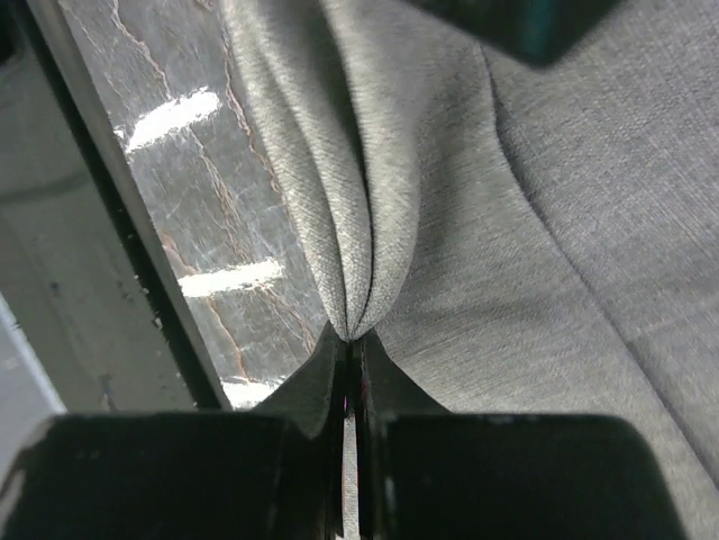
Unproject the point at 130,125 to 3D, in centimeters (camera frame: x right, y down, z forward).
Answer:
(-9.3, -6.0, 17.9)

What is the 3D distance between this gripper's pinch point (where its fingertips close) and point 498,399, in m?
0.06

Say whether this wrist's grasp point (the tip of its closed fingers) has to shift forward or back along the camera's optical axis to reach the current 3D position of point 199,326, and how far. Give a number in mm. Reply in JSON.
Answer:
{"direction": "forward", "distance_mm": 59}

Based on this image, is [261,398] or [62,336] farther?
[62,336]

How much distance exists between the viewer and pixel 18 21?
0.18 m

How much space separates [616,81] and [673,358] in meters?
0.08

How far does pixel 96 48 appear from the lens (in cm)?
17.2

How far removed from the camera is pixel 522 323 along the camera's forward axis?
0.475 ft

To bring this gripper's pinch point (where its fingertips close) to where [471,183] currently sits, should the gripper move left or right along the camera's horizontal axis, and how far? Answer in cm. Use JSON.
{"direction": "right", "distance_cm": 3.6}

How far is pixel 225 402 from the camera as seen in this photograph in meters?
0.22

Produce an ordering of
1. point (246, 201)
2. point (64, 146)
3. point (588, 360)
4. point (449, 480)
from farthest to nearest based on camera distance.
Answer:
point (64, 146), point (246, 201), point (588, 360), point (449, 480)

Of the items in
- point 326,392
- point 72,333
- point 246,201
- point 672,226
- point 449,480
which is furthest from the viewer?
point 72,333

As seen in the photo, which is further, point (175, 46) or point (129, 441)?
point (175, 46)

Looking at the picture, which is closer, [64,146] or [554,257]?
[554,257]

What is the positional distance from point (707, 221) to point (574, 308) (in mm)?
41

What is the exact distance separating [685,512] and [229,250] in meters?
0.19

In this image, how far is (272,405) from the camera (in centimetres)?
8.0

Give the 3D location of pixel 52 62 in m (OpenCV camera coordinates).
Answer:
(-0.129, -0.088, 0.184)

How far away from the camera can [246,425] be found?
3.4 centimetres

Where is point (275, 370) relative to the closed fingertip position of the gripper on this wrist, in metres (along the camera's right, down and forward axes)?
(-0.035, 0.024, 0.051)

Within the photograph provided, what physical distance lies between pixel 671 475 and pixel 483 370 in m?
0.07

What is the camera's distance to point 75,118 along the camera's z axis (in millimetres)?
191

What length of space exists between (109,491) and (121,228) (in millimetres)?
203

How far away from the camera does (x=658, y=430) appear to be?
0.14m

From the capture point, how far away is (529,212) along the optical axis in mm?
131

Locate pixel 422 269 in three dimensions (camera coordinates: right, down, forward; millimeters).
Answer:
(22, -1, 146)
